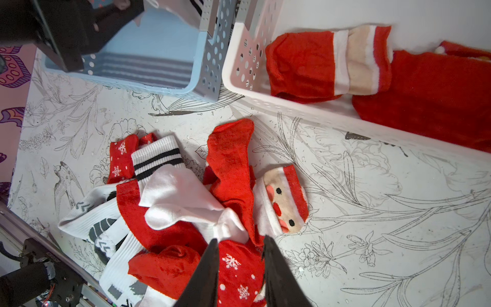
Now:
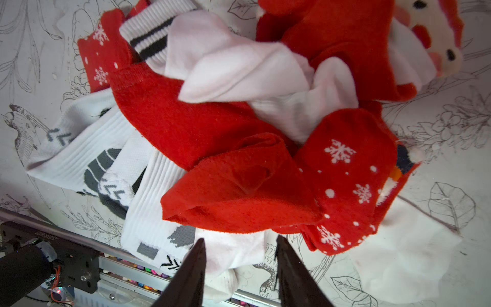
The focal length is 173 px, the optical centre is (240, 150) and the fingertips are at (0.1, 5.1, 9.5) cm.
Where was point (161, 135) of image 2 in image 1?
[135, 227]
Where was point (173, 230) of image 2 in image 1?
[133, 282]
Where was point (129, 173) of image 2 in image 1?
[116, 237]
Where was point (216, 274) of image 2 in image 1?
out of view
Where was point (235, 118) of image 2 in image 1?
[175, 228]
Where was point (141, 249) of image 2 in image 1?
[110, 289]
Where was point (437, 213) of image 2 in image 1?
out of view
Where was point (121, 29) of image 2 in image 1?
[132, 155]
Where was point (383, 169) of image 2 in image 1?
[258, 278]
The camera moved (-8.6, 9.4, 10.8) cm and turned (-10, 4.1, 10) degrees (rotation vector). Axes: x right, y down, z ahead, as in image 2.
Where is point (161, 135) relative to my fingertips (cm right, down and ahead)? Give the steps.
In image 1: (135, 227)
Lens distortion: small, but non-square pixels can throw off triangulation
Estimated depth ≈ 13.9 cm
Right of the camera = (x − centre x) × depth / focal length = (161 − 240) × 13.9 / 173 = -6.3 cm
Down from the camera = (y − centre y) × depth / focal length = (135 − 150) × 13.9 / 173 = -1.2 cm
From the fingertips = (right, down, depth) − fingertips = (-6.3, -1.2, 13.9) − (0.1, 5.1, 9.5) = (-6.4, -6.3, 4.4) cm
Between the fingers? no
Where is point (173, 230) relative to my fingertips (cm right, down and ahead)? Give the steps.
In image 1: (133, 282)
Lens distortion: small, but non-square pixels can throw off triangulation
Estimated depth ≈ 19.2 cm
Right of the camera ≈ -7.5 cm
Down from the camera ≈ 8.3 cm
From the fingertips = (right, down, depth) − fingertips = (-7.5, 8.3, 19.2) − (0.1, 5.1, 9.5) = (-7.6, 3.2, 9.7) cm
Between the fingers? no
